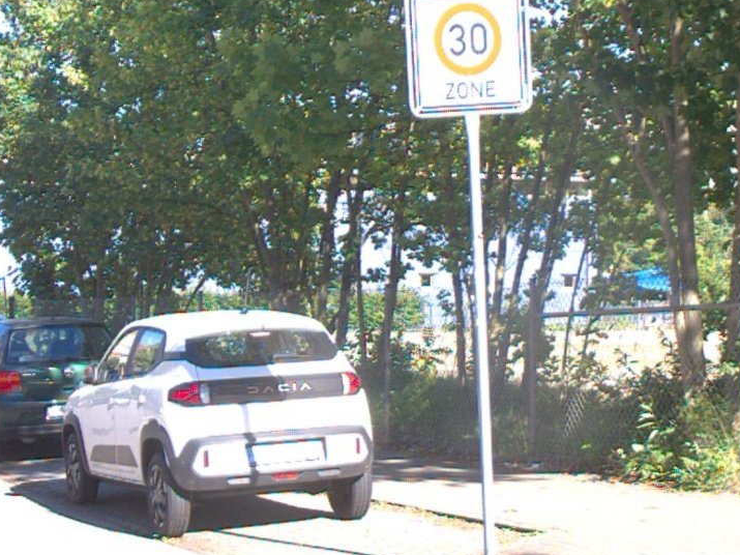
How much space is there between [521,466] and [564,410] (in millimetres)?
3052

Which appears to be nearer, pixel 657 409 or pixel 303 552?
pixel 303 552

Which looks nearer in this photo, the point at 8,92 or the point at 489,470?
the point at 489,470

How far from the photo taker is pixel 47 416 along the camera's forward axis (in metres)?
17.2

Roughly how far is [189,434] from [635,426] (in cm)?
418

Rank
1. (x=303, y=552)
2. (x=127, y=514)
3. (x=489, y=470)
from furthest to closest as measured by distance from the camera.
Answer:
(x=489, y=470) > (x=127, y=514) > (x=303, y=552)

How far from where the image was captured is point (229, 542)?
11.1 metres

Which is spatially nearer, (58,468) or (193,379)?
(193,379)

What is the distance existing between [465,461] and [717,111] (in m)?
3.75

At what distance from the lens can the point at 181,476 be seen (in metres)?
11.4

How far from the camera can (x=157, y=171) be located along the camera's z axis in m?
23.9

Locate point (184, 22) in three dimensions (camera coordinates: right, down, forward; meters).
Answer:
(-2.20, -2.89, 19.84)

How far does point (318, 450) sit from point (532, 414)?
4260 millimetres

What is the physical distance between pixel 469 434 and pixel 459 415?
333 millimetres

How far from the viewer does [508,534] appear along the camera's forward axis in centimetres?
1066

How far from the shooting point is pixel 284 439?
37.3 feet

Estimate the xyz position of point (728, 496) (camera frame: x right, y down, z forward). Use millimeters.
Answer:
(2474, 1441, 11576)

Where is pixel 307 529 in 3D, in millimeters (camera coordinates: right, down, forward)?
(-433, 1654, 11491)

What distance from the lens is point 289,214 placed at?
2238cm

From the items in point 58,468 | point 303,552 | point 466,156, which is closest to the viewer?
point 303,552

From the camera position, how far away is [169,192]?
23.0 m

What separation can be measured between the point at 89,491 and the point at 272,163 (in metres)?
6.98

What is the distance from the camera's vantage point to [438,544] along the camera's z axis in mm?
10507
